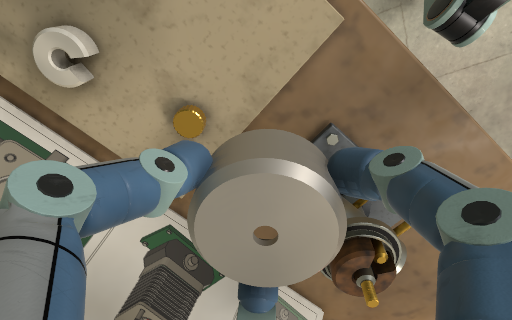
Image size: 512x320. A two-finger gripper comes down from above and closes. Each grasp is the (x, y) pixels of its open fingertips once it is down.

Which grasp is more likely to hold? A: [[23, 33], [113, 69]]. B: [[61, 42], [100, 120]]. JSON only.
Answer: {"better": "A", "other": "finger_hits_object"}

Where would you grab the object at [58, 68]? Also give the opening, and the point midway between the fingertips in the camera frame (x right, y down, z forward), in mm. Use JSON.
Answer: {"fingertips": [[46, 12], [90, 95]], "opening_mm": 67, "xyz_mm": [-150, -84, 261]}

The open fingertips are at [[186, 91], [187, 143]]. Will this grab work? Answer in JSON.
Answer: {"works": true}

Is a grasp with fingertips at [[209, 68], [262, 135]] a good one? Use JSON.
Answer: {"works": false, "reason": "misses"}

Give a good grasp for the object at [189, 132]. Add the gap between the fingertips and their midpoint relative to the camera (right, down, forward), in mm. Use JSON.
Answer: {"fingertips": [[167, 103], [215, 133]], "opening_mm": 48, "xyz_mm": [-56, -36, 282]}

